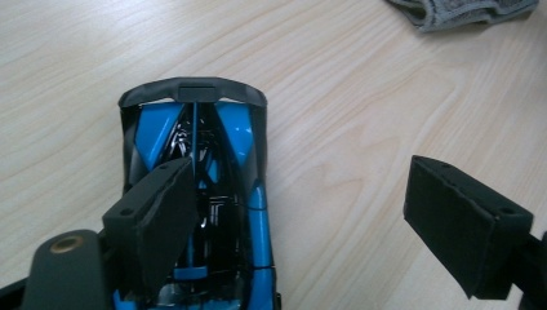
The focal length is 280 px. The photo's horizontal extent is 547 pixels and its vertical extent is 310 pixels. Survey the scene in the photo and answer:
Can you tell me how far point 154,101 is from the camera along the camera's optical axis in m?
0.132

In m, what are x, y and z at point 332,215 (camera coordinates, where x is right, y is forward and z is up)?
(0.032, 0.155, -0.033)

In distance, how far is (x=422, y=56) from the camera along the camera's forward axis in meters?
0.218

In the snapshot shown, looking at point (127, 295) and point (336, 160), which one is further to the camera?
point (336, 160)

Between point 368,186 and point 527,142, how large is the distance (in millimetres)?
130

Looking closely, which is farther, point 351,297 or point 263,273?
point 351,297

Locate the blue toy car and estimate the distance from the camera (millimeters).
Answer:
(194, 194), 95 millimeters

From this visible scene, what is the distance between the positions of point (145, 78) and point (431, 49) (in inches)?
8.47

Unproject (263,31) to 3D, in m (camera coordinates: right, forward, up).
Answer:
(-0.007, 0.205, 0.091)

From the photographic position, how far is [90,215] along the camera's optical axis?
13.8cm

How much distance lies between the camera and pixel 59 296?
51 millimetres

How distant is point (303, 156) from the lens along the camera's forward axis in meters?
0.167

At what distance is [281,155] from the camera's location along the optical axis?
16.6 centimetres

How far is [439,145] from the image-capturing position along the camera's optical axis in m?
0.185

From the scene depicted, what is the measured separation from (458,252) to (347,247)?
0.089 metres

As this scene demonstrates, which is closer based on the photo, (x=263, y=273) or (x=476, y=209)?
(x=476, y=209)

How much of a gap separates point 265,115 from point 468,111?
157mm

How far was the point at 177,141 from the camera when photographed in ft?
0.419
